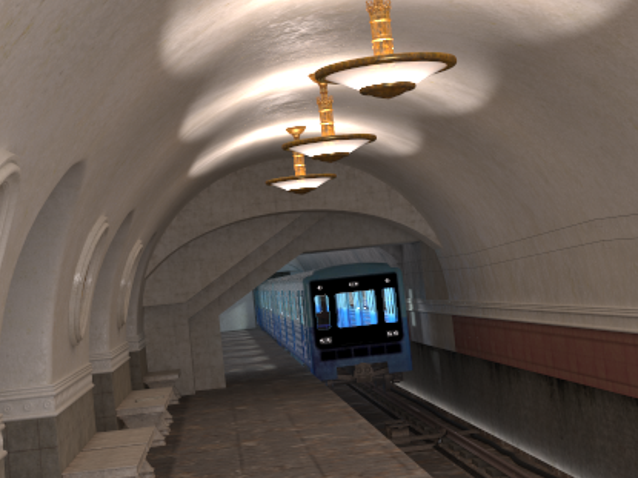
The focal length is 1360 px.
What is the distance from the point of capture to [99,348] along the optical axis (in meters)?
17.1

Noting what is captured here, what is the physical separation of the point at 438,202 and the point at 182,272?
211 inches

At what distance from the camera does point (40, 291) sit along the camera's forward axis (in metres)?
11.0

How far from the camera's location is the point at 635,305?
13.9 m

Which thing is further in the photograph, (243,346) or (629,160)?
(243,346)

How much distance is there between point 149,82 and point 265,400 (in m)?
12.9

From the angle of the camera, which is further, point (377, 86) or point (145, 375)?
point (145, 375)

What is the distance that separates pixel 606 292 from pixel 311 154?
3551 mm

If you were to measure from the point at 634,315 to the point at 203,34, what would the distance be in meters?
6.17

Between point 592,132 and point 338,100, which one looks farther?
point 338,100

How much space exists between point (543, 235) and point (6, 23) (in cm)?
1199

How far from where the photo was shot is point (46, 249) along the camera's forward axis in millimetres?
10865

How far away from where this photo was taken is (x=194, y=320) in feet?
85.7

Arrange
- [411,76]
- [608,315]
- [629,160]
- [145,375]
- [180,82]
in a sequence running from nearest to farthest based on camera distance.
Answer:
[411,76]
[180,82]
[629,160]
[608,315]
[145,375]

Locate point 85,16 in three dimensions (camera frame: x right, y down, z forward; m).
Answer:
(-1.15, -1.10, 6.66)

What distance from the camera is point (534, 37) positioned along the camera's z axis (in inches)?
439

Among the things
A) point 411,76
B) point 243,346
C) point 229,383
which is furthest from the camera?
point 243,346

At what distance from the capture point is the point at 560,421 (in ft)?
59.2

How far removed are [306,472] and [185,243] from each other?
1088 cm

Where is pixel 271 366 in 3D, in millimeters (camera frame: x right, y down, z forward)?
(-1083, 2888, 31317)

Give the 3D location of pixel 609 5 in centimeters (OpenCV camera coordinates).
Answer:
(205, -165, 953)

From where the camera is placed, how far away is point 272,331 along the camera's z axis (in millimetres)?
49020

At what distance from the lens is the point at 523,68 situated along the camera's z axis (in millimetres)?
12257
